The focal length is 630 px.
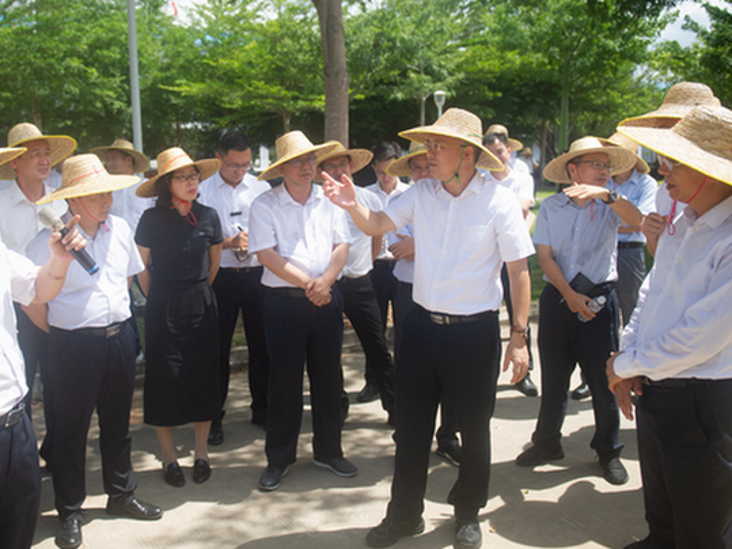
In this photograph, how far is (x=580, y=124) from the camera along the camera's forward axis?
1751 inches

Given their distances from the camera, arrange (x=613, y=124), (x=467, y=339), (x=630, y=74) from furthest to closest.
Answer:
(x=613, y=124) > (x=630, y=74) > (x=467, y=339)

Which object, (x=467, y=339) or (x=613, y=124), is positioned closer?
(x=467, y=339)

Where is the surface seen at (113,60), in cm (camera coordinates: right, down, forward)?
(-945, -800, 2352)

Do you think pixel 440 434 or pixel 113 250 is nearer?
pixel 113 250

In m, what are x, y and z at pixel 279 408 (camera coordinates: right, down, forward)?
(-0.58, 0.89, 4.16)

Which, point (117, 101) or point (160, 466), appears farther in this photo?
point (117, 101)

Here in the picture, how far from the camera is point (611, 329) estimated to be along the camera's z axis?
412 centimetres

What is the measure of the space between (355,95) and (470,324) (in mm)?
19475

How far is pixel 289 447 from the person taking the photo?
4150mm

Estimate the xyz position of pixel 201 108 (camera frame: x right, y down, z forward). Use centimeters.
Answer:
(-738, -747, 2821)

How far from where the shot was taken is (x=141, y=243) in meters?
4.16

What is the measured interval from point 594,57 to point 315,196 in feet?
82.8

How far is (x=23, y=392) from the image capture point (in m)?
2.40

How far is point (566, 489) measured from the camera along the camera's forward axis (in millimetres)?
3906

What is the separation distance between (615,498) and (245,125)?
28.7 m

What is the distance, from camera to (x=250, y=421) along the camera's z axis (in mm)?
5152

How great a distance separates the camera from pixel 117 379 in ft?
11.8

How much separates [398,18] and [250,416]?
67.1 ft

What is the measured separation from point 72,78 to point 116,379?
17.5 m

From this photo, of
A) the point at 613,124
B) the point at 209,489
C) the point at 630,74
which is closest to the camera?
the point at 209,489

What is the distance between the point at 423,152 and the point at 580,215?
120 cm

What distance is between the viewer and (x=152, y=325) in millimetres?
4083
